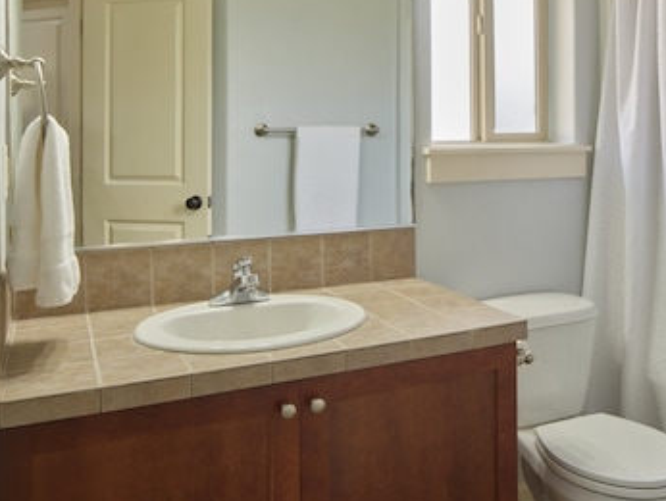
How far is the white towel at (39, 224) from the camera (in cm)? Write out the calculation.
Opposite edges: (35, 119), (50, 309)
Physical span ≈ 38.0 cm
Span in the image = sqrt((50 - 35)^2 + (309 - 119)^2) = 191 px
Focal length ≈ 660 px
Depth = focal length * physical span / span in the image = 660 * 38.0 / 191 = 131.3 cm
